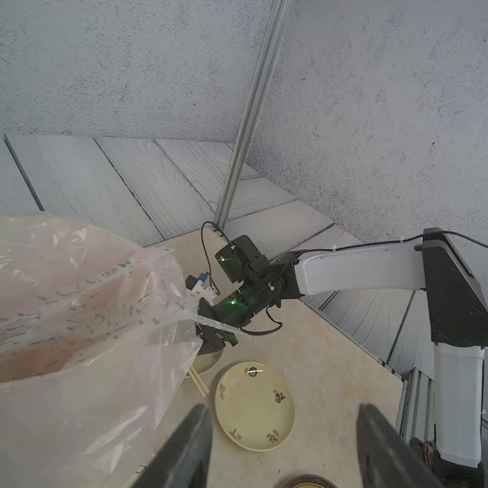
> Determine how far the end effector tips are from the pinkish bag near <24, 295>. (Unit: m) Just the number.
0.313
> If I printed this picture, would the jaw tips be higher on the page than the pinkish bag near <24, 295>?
no
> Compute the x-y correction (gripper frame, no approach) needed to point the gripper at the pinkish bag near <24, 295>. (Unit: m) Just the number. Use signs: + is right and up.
(-0.256, -0.067)
